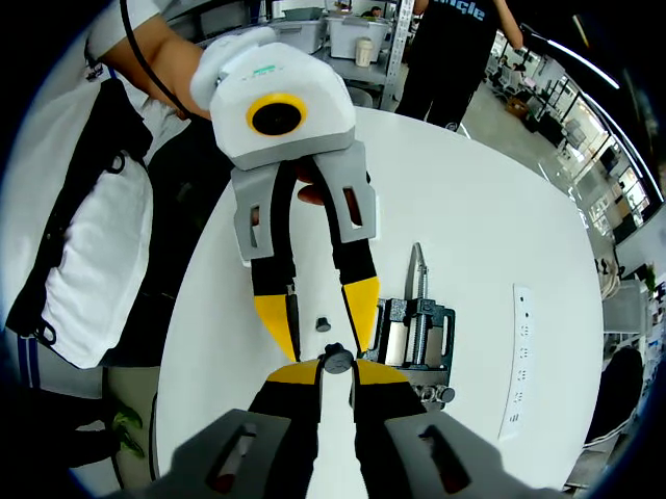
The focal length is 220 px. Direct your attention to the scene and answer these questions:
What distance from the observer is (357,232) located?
4.88 inches

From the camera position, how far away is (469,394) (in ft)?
0.781

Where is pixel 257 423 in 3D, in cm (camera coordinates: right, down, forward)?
(-2.4, 5.0, 4.9)

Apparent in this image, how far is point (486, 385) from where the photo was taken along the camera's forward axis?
0.243m

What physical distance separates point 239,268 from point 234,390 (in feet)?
0.577

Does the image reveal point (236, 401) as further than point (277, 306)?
Yes

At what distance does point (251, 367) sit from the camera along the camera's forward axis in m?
0.246

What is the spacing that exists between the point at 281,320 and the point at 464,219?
377mm

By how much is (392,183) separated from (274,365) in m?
0.358

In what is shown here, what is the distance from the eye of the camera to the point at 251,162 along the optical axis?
0.369 feet

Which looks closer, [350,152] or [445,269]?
[350,152]

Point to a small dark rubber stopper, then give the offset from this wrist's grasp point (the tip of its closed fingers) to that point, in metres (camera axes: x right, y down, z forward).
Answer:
(335, 361), offset (-0.005, -0.001, -0.008)

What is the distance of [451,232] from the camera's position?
1.141 feet

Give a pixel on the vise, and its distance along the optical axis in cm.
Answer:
(416, 333), 24.5 cm

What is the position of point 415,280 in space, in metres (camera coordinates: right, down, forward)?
(0.116, 0.035, 0.309)

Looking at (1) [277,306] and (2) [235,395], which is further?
(2) [235,395]

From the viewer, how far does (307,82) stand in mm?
66

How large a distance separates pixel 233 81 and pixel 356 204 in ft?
0.308

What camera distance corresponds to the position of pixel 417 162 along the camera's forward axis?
1.359 feet
